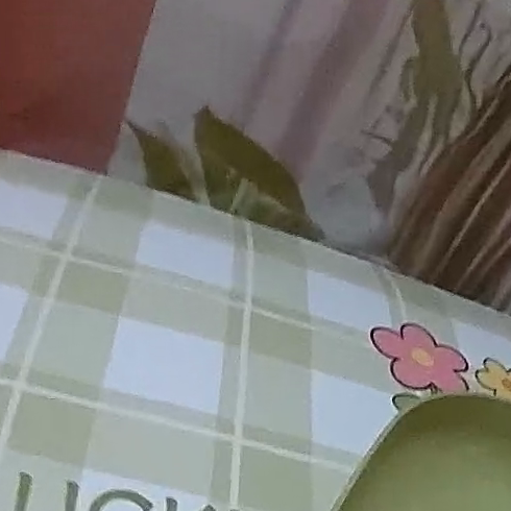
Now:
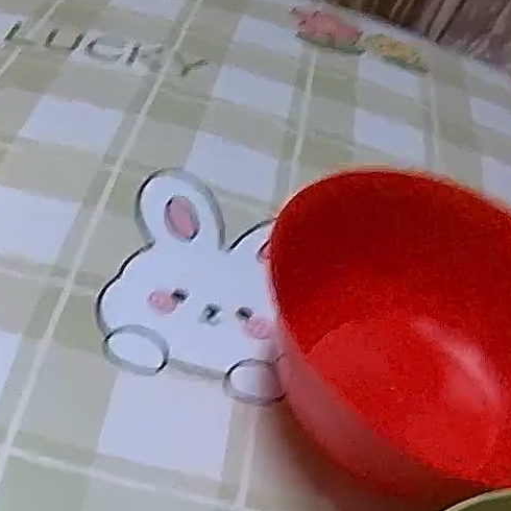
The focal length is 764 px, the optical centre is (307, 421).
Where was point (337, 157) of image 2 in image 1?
out of view
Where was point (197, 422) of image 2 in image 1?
out of view
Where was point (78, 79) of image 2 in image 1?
out of view
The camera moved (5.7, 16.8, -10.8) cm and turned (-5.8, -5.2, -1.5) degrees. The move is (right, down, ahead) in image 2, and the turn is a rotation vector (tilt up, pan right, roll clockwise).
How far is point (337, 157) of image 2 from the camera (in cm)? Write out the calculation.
Match in image 1: out of view, so can't triangulate
Estimated depth ≈ 30.3 cm
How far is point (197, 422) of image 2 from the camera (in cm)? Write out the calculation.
Match in image 1: out of view, so can't triangulate
Estimated depth ≈ 20.6 cm
